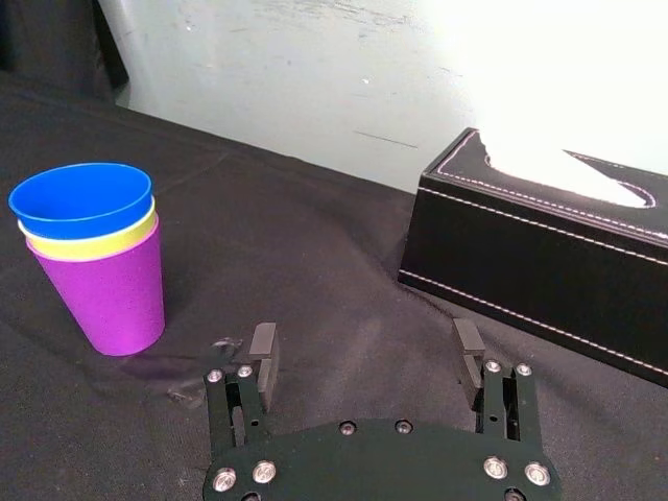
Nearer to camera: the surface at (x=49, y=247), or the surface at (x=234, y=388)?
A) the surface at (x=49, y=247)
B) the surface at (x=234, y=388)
B
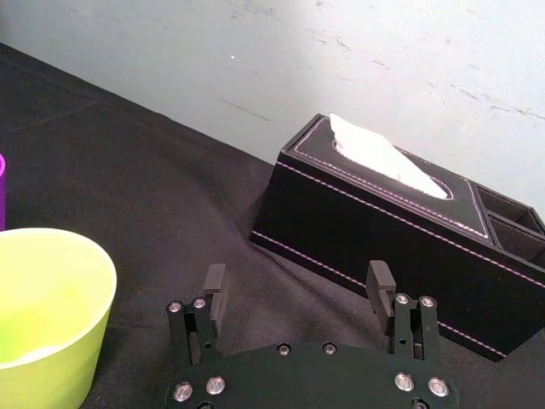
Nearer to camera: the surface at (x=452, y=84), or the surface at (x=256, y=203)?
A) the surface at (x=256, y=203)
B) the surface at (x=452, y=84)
A
